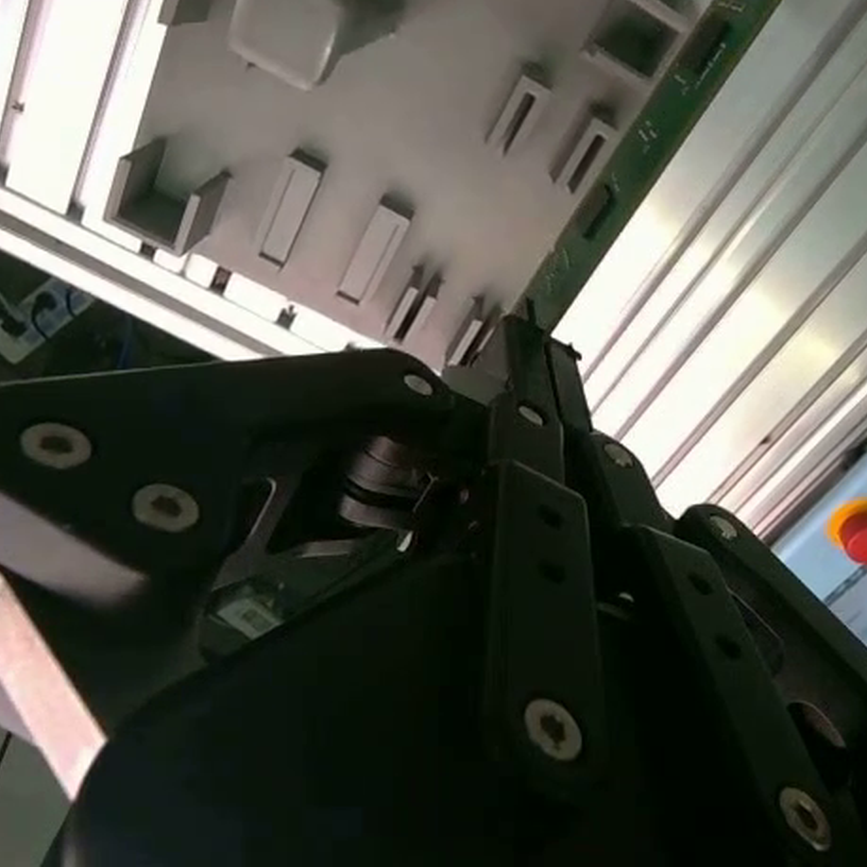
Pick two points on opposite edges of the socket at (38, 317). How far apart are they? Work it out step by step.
Real span ≈ 7.6 cm
Edges: (23, 299), (52, 335)
Span in the image = √((52 - 23)² + (335 - 299)²) = 46 px
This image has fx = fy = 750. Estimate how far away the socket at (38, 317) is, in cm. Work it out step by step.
Distance from the camera = focal length × real span / span in the image = 750 × 7.6 / 46 = 123.9 cm
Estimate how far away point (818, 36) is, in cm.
33.2
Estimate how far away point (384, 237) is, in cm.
37.1
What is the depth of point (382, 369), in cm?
11.6
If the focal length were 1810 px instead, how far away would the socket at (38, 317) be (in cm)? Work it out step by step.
Distance from the camera = focal length × real span / span in the image = 1810 × 7.6 / 46 = 299.0 cm
